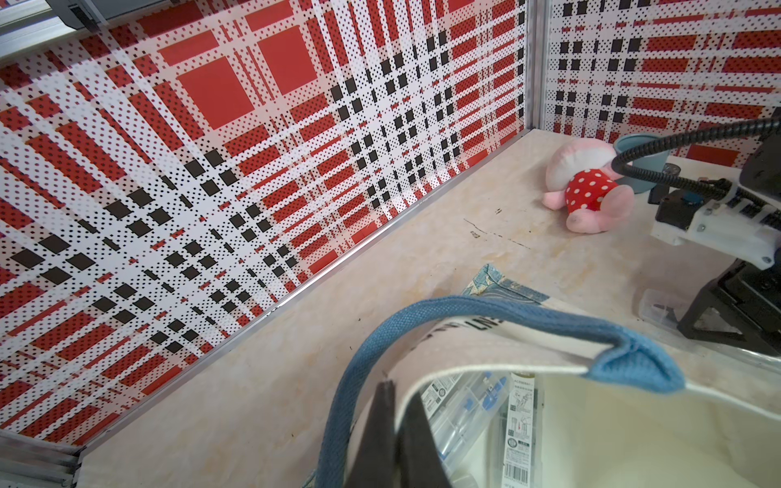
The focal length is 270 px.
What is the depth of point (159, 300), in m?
0.476
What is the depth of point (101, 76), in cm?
32.8
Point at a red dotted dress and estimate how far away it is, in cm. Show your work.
Position in the image: (590, 185)
Edges: (570, 180), (601, 203)
Span in pixels = √((601 - 570)² + (203 - 180)²) = 39 px
True span ≈ 6.0 cm
Distance from the camera = focal length · true span / span in pixels = 270 · 6.0 / 39 = 41.5 cm
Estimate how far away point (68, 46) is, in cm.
30.4
